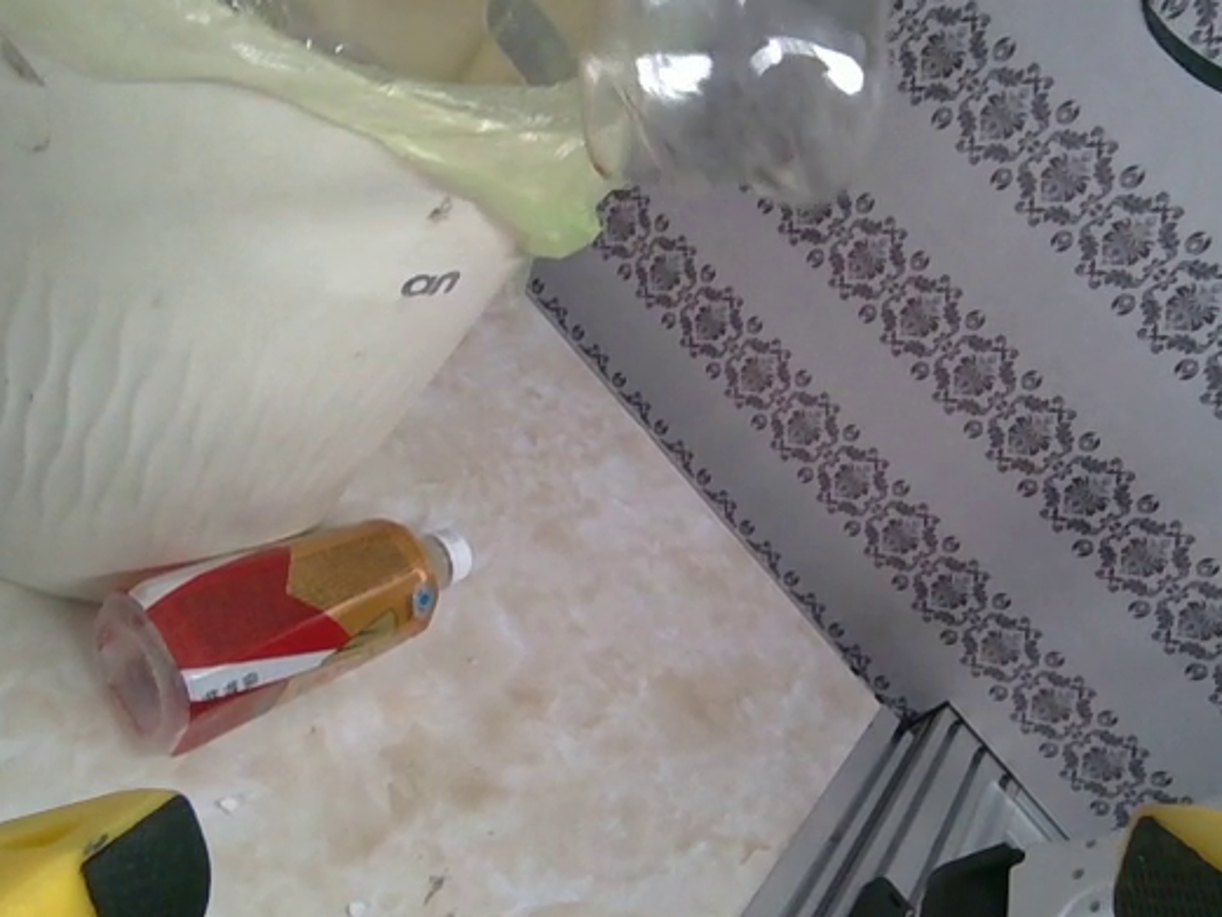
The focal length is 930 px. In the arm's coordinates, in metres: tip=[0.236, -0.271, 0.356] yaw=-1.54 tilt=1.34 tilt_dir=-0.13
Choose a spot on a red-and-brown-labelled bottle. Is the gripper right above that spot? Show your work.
Red-and-brown-labelled bottle: pixel (212, 641)
Where the gripper would land: below the picture
Offset right in the picture ≈ -0.033 m
Offset up in the picture ≈ 0.191 m
Picture right, in the arm's axes = (cos(yaw), sin(yaw)) = (cos(-1.54), sin(-1.54)) = (0.031, -1.000)
Picture up, in the arm's axes = (-sin(yaw), cos(yaw)) = (1.000, 0.031)
Move = offset right × picture right + offset up × picture up = -0.033 × (0.031, -1.000) + 0.191 × (1.000, 0.031) = (0.190, 0.039) m
Goal = tip + move = (0.236, -0.271) + (0.190, 0.039) = (0.426, -0.232) m
Length of the move = √(0.190² + 0.039²) = 0.194 m
Lined up (within 0.02 m)? 0.194 ≥ 0.02, so no
